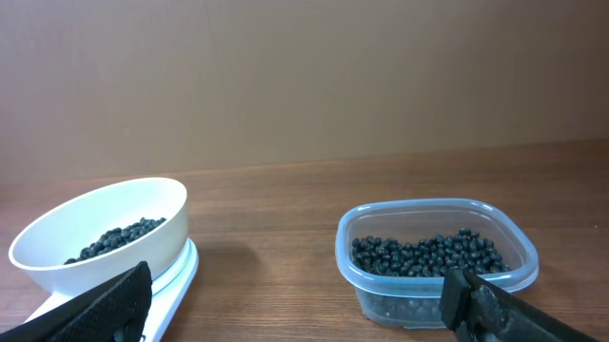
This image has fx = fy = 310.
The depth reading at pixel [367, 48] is 536 mm.
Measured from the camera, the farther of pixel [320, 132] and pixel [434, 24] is pixel [320, 132].
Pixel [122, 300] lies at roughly 79 mm from the camera.
